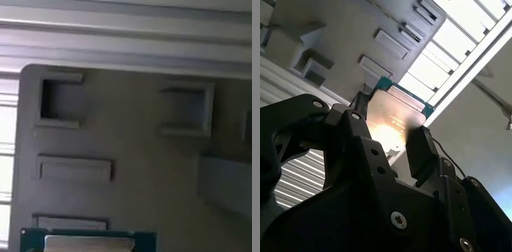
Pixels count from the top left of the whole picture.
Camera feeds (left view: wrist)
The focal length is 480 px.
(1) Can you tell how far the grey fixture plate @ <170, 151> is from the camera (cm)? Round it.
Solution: Roughly 38 centimetres from the viewpoint.
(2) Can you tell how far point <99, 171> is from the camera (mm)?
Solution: 368 millimetres.
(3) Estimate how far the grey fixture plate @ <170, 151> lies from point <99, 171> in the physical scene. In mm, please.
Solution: Straight line: 59 millimetres.
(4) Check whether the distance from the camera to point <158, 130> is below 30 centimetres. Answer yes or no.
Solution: no
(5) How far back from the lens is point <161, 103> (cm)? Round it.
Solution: About 38 centimetres.
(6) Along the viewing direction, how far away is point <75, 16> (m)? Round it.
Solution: I'd estimate 0.38 metres.
